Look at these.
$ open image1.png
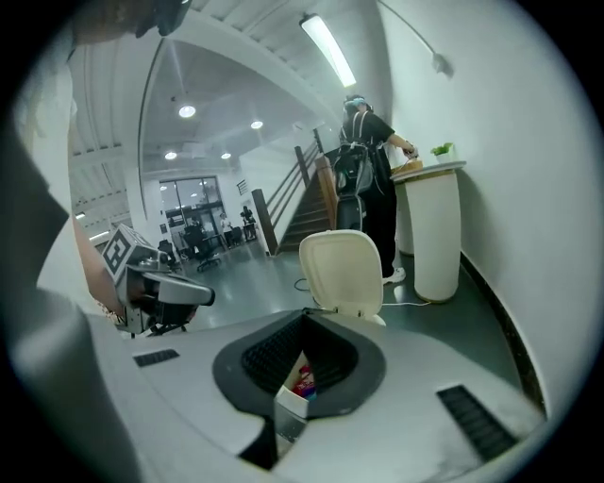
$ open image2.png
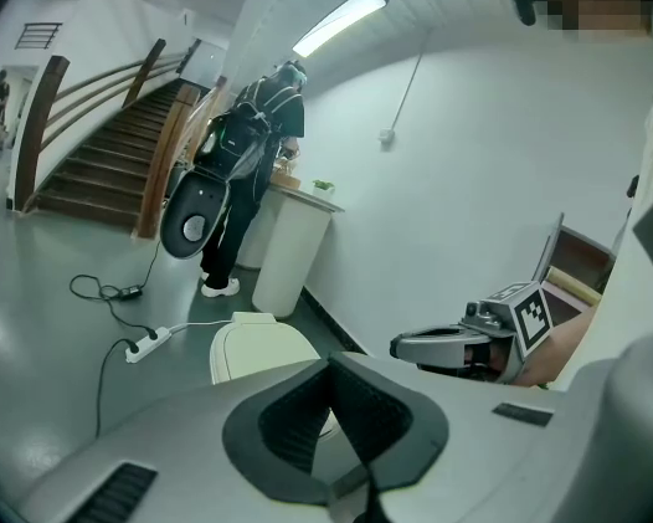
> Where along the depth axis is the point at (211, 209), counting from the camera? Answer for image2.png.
858 mm
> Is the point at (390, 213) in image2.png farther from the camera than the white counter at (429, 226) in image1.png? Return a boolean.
true
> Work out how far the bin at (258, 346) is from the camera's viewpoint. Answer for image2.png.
358 mm
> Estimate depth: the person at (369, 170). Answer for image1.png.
829 mm
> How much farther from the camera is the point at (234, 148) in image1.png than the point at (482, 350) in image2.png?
5044 mm
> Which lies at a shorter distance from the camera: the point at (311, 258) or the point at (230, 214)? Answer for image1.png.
the point at (311, 258)
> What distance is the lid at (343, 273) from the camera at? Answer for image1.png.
327 mm
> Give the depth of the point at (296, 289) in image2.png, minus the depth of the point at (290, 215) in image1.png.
-2299 mm
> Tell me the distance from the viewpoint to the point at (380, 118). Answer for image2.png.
1193 mm
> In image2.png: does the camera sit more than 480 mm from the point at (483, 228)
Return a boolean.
true
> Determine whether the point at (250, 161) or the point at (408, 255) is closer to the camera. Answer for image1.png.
the point at (408, 255)
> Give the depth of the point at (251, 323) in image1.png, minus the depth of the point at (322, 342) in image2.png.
-1059 mm
